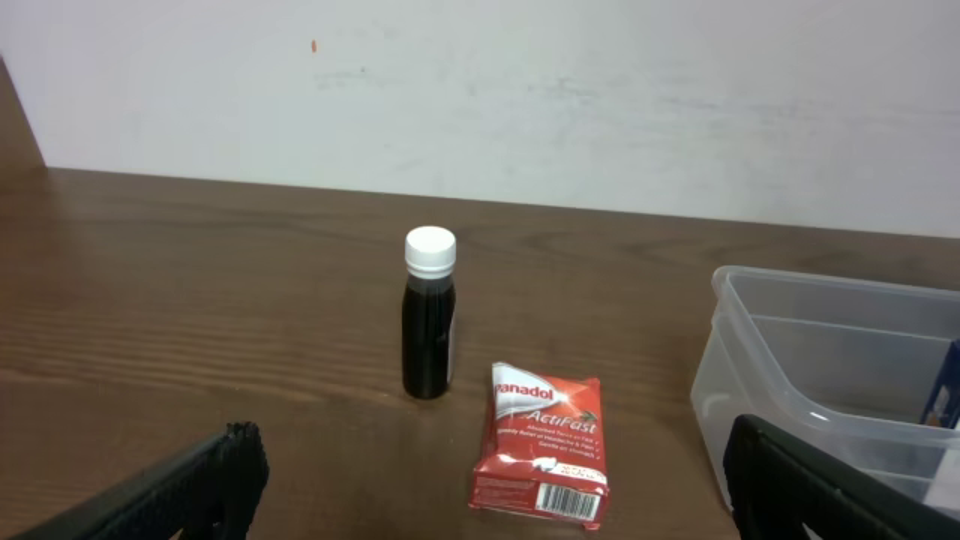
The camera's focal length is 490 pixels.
how far is the white cap at pixel (431, 240) in front of gripper along the direction its pointing
No need to be exact.

19cm

Would you say the white cap at pixel (431, 240) is left or right of the gripper?

left

